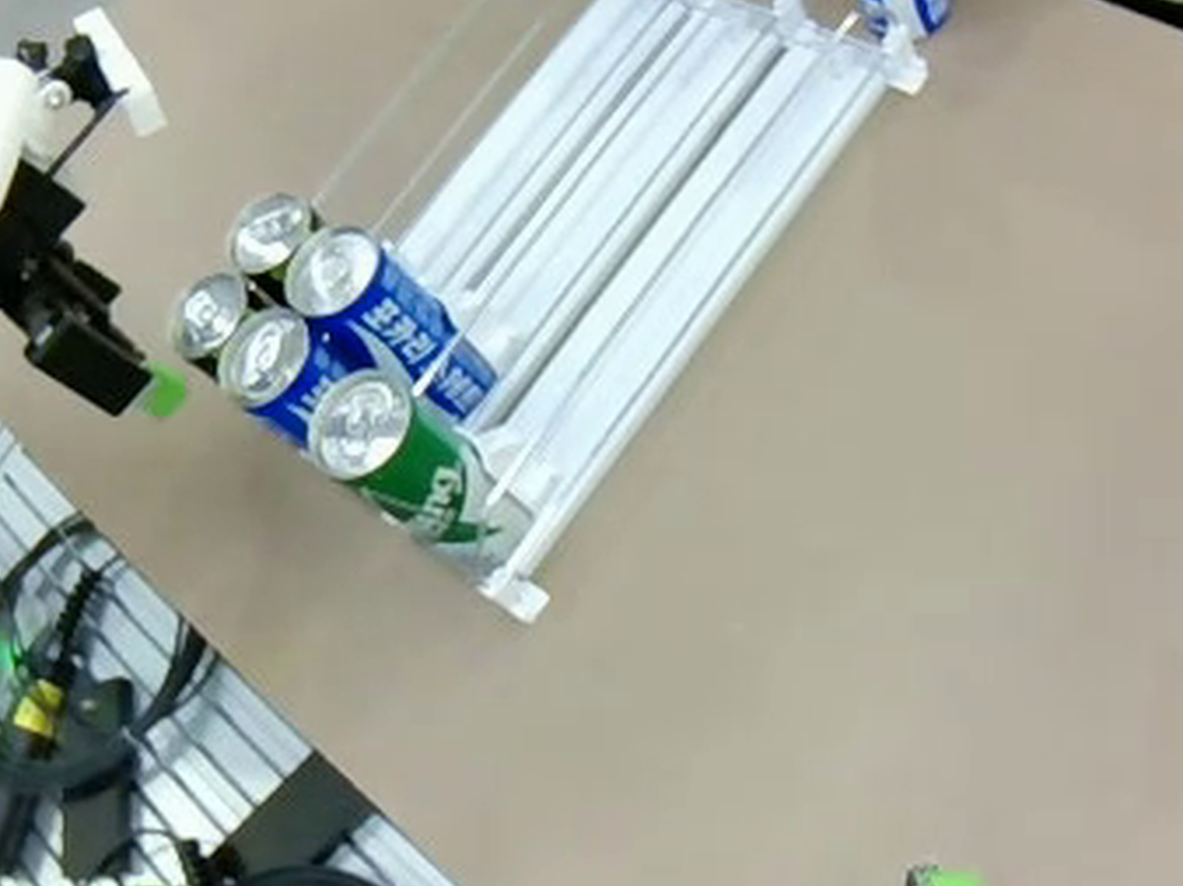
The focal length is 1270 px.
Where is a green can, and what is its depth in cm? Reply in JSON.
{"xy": [379, 439], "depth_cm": 54.6}
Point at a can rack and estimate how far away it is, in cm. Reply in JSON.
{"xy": [635, 176], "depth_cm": 71.9}
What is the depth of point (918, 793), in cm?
54.5
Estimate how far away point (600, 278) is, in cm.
70.3
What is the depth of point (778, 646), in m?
0.595
